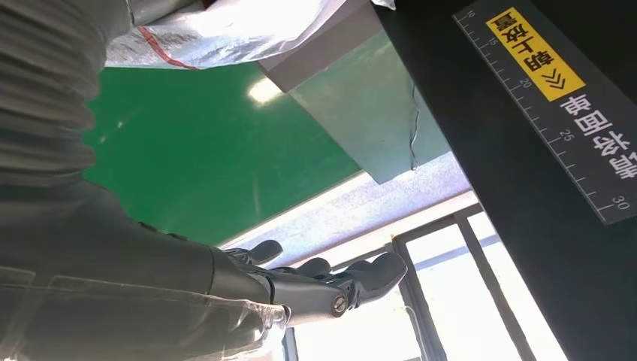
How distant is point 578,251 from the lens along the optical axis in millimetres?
199

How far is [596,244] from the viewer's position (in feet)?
0.640

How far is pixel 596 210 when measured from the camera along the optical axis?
201 millimetres

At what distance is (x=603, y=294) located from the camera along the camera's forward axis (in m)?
0.186

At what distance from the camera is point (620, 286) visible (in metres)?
0.183

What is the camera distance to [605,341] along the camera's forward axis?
0.179 m

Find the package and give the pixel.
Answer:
(226, 31)

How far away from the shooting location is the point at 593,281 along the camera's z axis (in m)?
0.190

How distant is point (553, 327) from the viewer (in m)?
0.191
